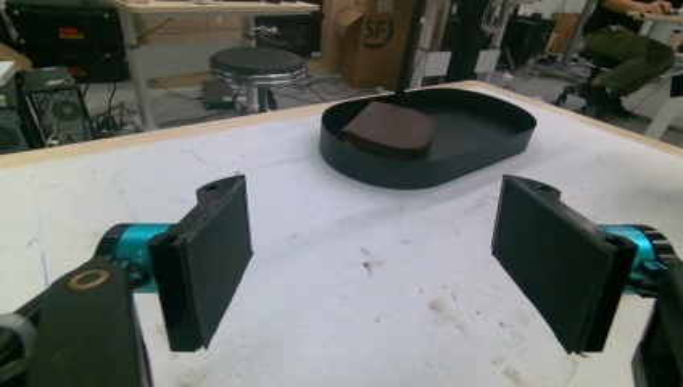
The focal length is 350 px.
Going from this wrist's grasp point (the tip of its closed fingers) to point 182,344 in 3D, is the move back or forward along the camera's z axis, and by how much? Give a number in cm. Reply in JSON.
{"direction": "back", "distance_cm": 3.9}

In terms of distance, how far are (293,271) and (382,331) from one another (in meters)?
0.067

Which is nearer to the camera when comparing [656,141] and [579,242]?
[579,242]

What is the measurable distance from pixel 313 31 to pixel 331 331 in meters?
2.759

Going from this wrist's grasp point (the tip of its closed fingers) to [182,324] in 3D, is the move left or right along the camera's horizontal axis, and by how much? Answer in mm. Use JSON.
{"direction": "left", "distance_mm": 44}

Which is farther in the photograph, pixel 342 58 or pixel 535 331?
pixel 342 58

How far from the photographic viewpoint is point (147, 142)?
1.152 feet

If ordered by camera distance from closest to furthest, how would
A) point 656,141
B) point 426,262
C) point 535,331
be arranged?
point 535,331, point 426,262, point 656,141

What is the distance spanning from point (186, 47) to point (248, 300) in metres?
1.706

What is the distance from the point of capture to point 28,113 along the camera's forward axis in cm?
118.1

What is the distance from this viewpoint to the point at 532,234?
9.0 centimetres

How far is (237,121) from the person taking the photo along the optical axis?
444 millimetres

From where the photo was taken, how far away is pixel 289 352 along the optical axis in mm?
176

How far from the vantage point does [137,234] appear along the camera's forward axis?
78mm

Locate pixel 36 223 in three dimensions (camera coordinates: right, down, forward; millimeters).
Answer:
(-209, 21, 238)

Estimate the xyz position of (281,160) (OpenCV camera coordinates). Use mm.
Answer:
(-58, -32, 346)

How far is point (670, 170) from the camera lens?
433mm

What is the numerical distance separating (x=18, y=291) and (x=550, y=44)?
178.11 inches

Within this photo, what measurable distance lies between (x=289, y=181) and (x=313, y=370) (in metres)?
0.177

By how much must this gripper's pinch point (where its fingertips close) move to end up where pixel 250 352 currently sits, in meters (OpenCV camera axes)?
(-0.056, 0.074, 0.062)

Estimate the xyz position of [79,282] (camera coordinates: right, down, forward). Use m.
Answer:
(-0.045, 0.016, 0.060)

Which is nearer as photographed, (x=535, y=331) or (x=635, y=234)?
(x=635, y=234)

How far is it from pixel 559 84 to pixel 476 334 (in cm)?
396.1

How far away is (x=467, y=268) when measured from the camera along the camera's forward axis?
0.242 meters

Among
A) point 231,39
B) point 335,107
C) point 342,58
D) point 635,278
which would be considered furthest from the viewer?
point 342,58

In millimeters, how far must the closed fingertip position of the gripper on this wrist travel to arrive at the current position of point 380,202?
190

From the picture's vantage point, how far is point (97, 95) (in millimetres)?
1924
